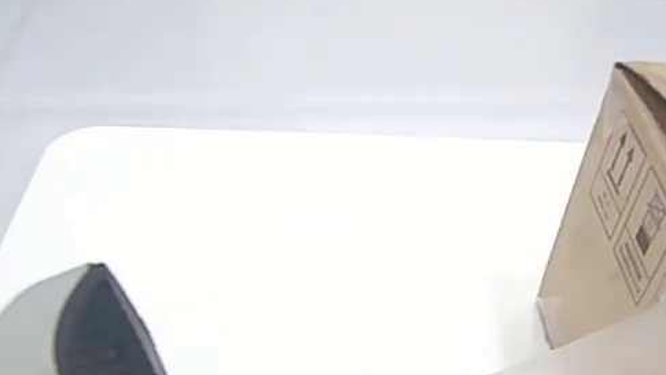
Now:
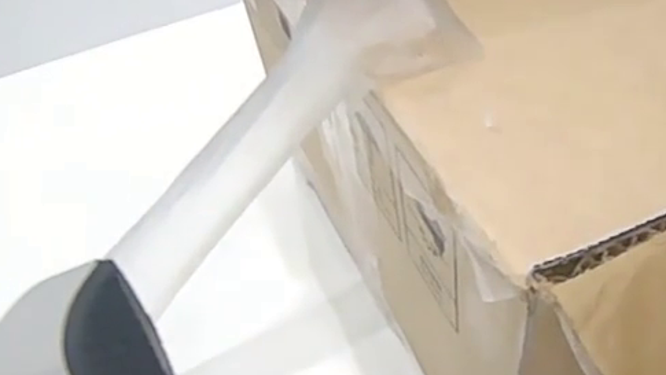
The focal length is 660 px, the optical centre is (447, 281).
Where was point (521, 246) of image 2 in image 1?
out of view
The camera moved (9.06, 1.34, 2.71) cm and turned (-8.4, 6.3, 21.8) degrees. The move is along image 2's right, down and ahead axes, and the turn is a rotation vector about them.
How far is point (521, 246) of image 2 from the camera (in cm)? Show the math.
Match in image 1: out of view, so can't triangulate
Estimated depth ≈ 13.6 cm
